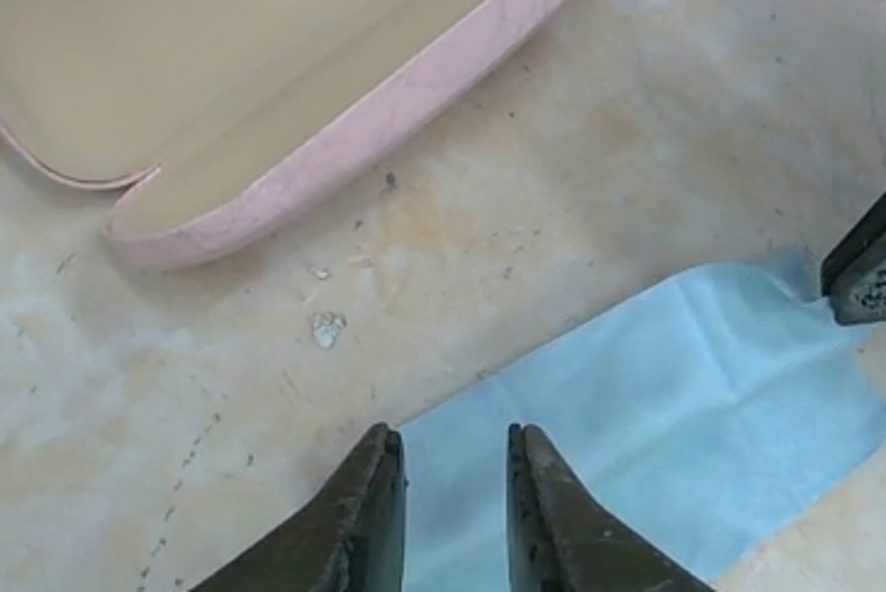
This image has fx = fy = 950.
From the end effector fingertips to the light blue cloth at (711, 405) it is 10.5 cm.
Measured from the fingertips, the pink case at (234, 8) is 14.7 cm away.
